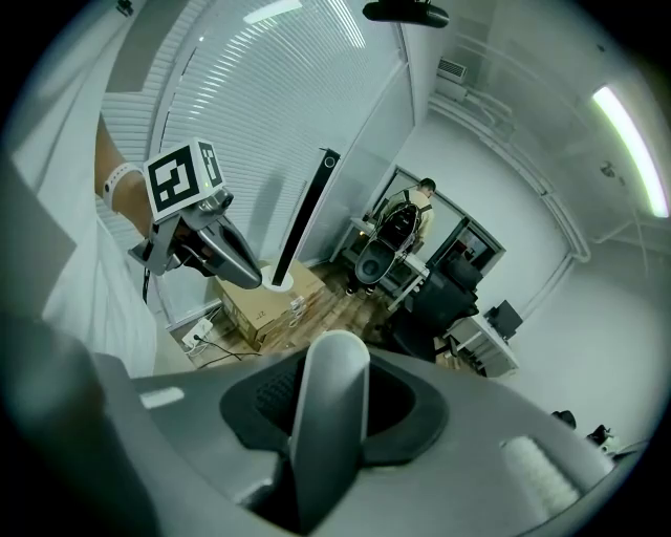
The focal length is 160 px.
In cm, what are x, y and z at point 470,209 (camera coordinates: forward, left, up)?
(200.1, -219.7, 99.8)

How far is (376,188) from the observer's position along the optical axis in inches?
92.20

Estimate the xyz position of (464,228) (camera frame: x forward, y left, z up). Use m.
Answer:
(2.221, -2.248, 0.740)

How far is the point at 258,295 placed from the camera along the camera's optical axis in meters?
0.93

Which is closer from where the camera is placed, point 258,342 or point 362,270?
point 258,342

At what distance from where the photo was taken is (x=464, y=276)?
1290mm

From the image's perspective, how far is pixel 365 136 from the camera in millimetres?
1184

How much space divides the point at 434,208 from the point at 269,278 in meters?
2.71

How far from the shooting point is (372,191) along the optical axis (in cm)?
229.2

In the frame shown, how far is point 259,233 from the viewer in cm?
104.5

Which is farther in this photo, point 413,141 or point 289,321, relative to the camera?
point 413,141

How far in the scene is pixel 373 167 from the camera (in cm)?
173.9

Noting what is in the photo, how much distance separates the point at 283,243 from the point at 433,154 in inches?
109.79

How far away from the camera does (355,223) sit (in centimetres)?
219.7

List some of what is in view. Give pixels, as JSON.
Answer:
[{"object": "handle", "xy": [329, 420]}]

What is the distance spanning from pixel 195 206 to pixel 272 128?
0.79 meters

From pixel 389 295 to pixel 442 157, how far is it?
2515 mm

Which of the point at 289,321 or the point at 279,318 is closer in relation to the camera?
the point at 279,318
